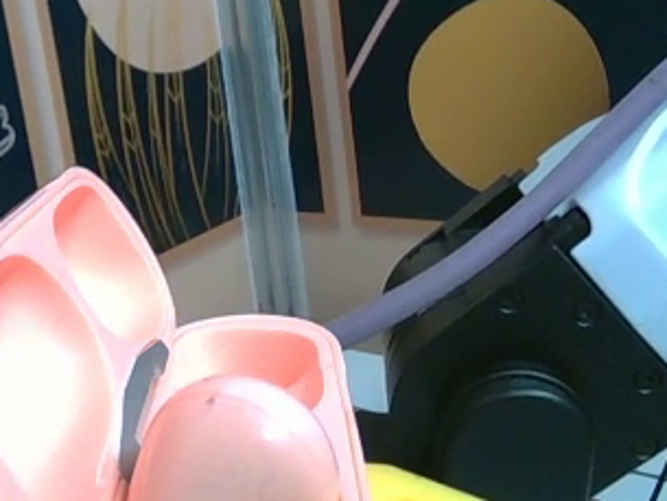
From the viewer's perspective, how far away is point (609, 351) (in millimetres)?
211

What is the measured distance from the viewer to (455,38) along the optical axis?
29.99 inches

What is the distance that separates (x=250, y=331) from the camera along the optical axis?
9.5 centimetres

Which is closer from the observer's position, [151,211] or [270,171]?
[151,211]

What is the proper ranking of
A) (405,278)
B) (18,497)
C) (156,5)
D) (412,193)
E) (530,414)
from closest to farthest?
(18,497) < (530,414) < (405,278) < (156,5) < (412,193)

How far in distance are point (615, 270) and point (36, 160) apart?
0.554m

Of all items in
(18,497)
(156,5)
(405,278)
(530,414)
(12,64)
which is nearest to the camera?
(18,497)

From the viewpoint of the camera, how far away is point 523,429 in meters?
0.203

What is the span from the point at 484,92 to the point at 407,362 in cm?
58.2

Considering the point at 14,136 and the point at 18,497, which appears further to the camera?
the point at 14,136

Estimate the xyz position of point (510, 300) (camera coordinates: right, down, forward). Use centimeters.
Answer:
(4.1, 1.1, 21.0)

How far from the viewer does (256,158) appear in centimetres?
88.6

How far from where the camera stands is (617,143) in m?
0.218

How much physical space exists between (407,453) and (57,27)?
1.829ft

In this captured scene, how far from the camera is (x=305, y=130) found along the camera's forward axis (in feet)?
2.872

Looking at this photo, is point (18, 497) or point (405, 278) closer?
point (18, 497)

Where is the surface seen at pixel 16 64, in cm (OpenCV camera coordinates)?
(-24.6, -14.4, 64.2)

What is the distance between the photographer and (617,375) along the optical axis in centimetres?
21.3

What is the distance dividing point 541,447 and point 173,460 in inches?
5.97

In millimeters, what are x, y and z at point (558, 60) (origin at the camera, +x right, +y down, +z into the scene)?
(183, -157, 724)

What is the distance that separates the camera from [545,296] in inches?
8.19

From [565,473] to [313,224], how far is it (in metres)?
0.709

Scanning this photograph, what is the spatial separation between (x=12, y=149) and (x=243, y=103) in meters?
0.283
